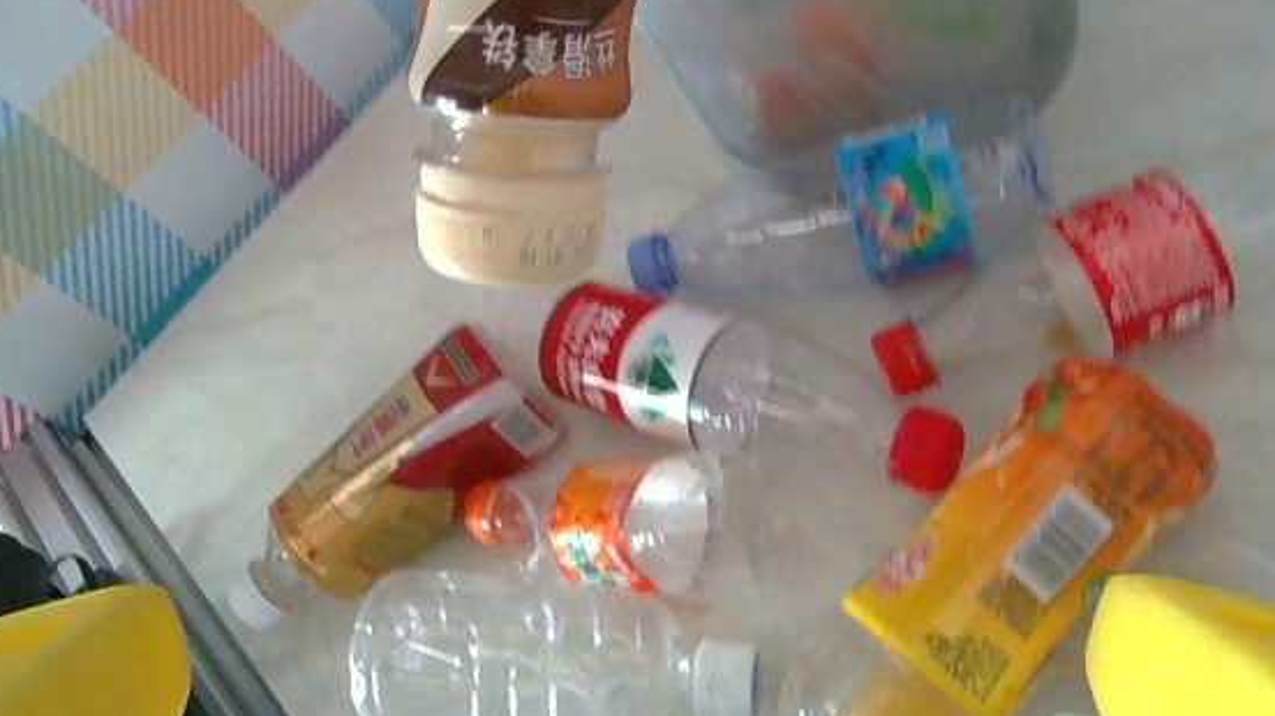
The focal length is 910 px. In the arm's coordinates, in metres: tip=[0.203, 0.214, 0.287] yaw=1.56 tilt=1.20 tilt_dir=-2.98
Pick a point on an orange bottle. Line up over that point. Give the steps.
Orange bottle: at (1035, 527)
Spot straight below the gripper: below the picture
Offset right in the picture ≈ 0.047 m
Offset up in the picture ≈ 0.096 m
Picture right, in the arm's axes = (cos(yaw), sin(yaw)) = (cos(1.56), sin(1.56)) = (0.011, 1.000)
Picture up, in the arm's axes = (-sin(yaw), cos(yaw)) = (-1.000, 0.011)
Move = offset right × picture right + offset up × picture up = 0.047 × (0.011, 1.000) + 0.096 × (-1.000, 0.011) = (-0.095, 0.048) m
Target = tip + move = (0.203, 0.214) + (-0.095, 0.048) = (0.108, 0.262) m
Distance to move = √((-0.095)² + 0.048²) = 0.106 m
Lined up to begin with (within 0.02 m)? 0.106 ≥ 0.02, so no
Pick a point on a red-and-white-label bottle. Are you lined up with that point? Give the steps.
Red-and-white-label bottle: at (654, 361)
Spot straight below the gripper: below the picture
Offset right in the picture ≈ -0.081 m
Offset up in the picture ≈ 0.197 m
Picture right, in the arm's axes = (cos(yaw), sin(yaw)) = (cos(1.56), sin(1.56)) = (0.011, 1.000)
Picture up, in the arm's axes = (-sin(yaw), cos(yaw)) = (-1.000, 0.011)
Move = offset right × picture right + offset up × picture up = -0.081 × (0.011, 1.000) + 0.197 × (-1.000, 0.011) = (-0.198, -0.079) m
Target = tip + move = (0.203, 0.214) + (-0.198, -0.079) = (0.005, 0.135) m
Distance to move = √((-0.198)² + (-0.079)²) = 0.213 m
Lined up (within 0.02 m)? 0.213 ≥ 0.02, so no
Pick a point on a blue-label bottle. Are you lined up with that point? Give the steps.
Blue-label bottle: at (890, 204)
Spot straight below the gripper: below the picture
Offset right in the picture ≈ 0.029 m
Offset up in the picture ≈ 0.246 m
Picture right, in the arm's axes = (cos(yaw), sin(yaw)) = (cos(1.56), sin(1.56)) = (0.011, 1.000)
Picture up, in the arm's axes = (-sin(yaw), cos(yaw)) = (-1.000, 0.011)
Move = offset right × picture right + offset up × picture up = 0.029 × (0.011, 1.000) + 0.246 × (-1.000, 0.011) = (-0.246, 0.032) m
Target = tip + move = (0.203, 0.214) + (-0.246, 0.032) = (-0.043, 0.246) m
Distance to move = √((-0.246)² + 0.032²) = 0.248 m
Lined up (within 0.02 m)? 0.248 ≥ 0.02, so no
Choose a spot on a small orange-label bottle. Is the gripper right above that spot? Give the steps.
Small orange-label bottle: at (597, 527)
Spot straight below the gripper: below the picture
Offset right in the picture ≈ -0.111 m
Offset up in the picture ≈ 0.129 m
Picture right, in the arm's axes = (cos(yaw), sin(yaw)) = (cos(1.56), sin(1.56)) = (0.011, 1.000)
Picture up, in the arm's axes = (-sin(yaw), cos(yaw)) = (-1.000, 0.011)
Move = offset right × picture right + offset up × picture up = -0.111 × (0.011, 1.000) + 0.129 × (-1.000, 0.011) = (-0.130, -0.110) m
Target = tip + move = (0.203, 0.214) + (-0.130, -0.110) = (0.073, 0.104) m
Distance to move = √((-0.130)² + (-0.110)²) = 0.170 m
Lined up (within 0.02 m)? 0.170 ≥ 0.02, so no
